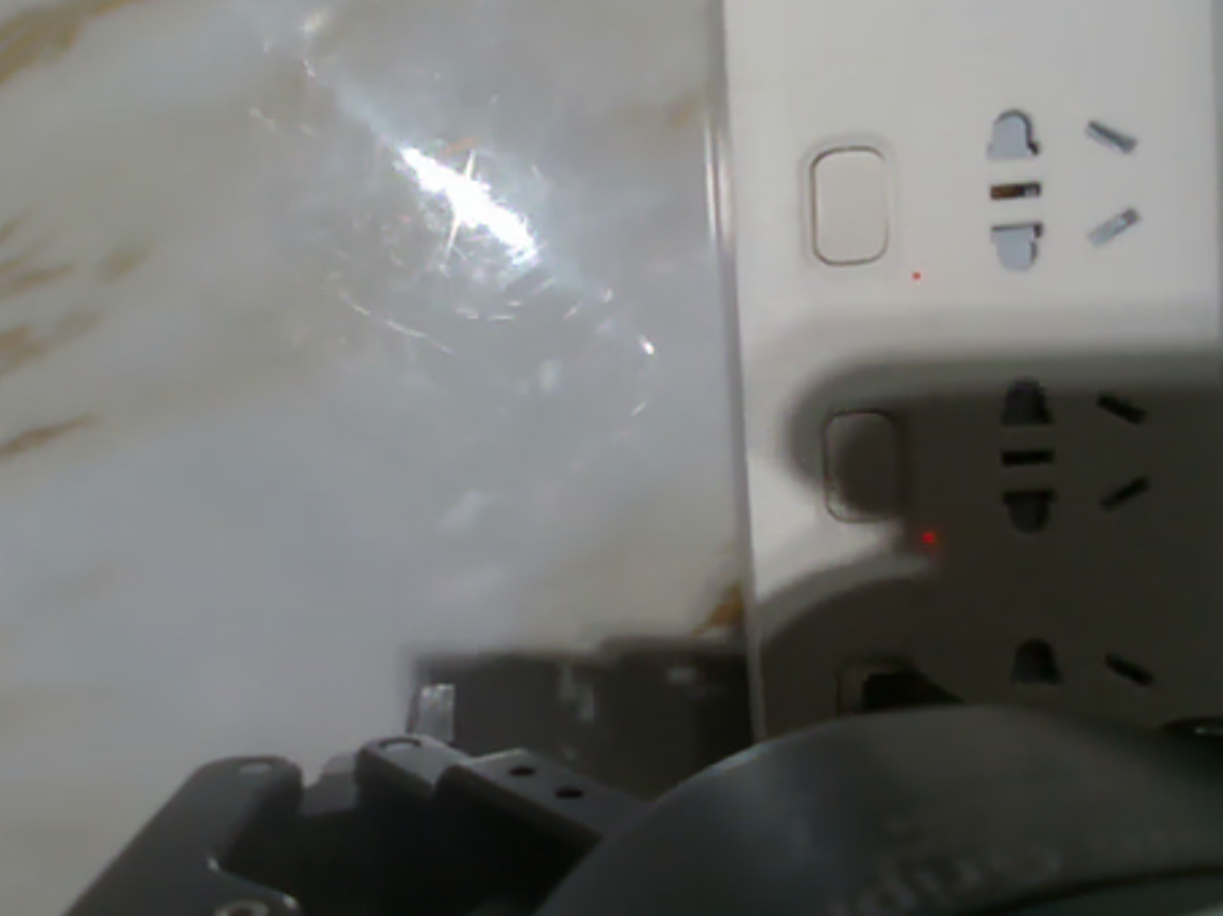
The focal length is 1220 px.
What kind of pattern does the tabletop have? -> It has a marble-like pattern with brownish-gold streaks on a pale grey surface.
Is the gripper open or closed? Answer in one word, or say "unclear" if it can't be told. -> Unclear
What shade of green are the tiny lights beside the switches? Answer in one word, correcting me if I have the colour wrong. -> Red
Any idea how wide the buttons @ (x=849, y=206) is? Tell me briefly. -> 0.012 metres or so.
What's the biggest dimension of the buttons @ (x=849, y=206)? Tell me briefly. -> around 0.019 metres
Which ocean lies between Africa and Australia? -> The Indian Ocean lies between Africa and Australia.
